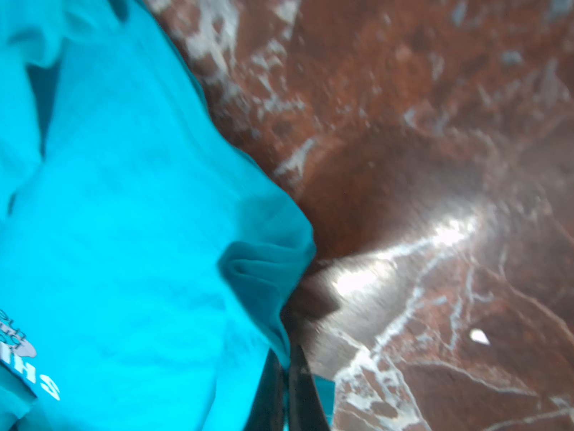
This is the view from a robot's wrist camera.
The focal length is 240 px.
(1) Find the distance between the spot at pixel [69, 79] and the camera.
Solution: It's roughly 0.109 meters from the lens.
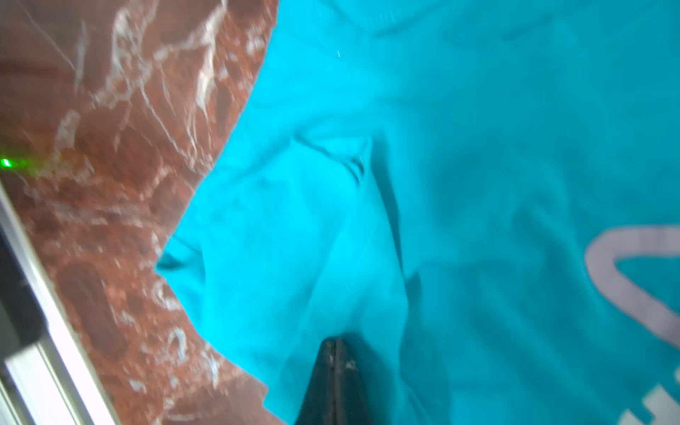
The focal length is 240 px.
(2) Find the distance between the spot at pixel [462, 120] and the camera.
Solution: It's roughly 0.103 meters from the lens.
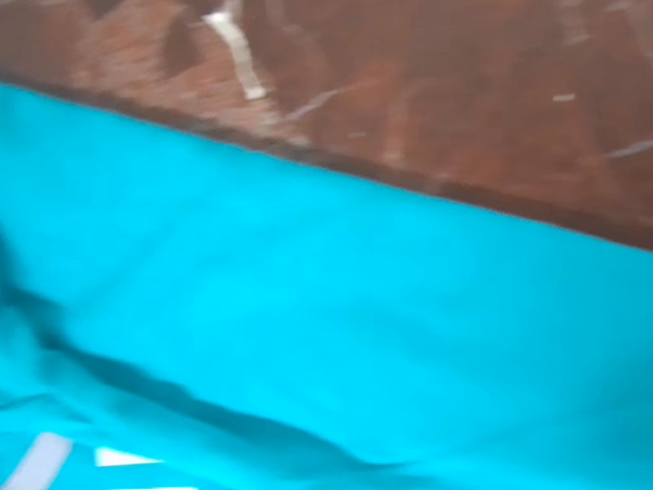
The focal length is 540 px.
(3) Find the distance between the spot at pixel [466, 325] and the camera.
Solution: It's roughly 0.139 meters from the lens.
